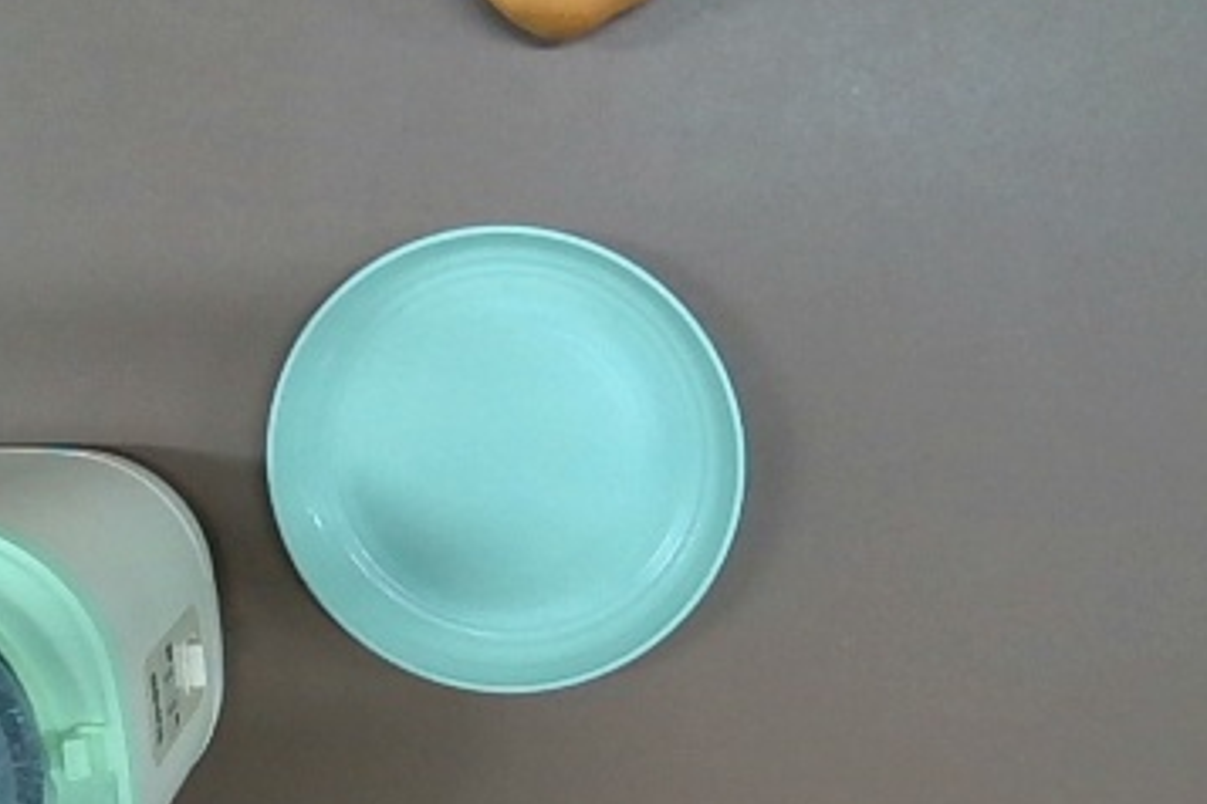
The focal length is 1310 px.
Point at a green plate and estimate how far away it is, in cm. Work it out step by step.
Location: (508, 430)
Edges: (268, 459), (745, 459)
Size in the image = 745 − 268 = 477 px
Actual size ≈ 20.0 cm
Distance from the camera = focal length × actual size ÷ size in the image = 1310 × 20.0 ÷ 477 = 54.9 cm
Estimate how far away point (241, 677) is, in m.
0.59
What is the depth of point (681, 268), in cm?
54.5
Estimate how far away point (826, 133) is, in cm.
53.1
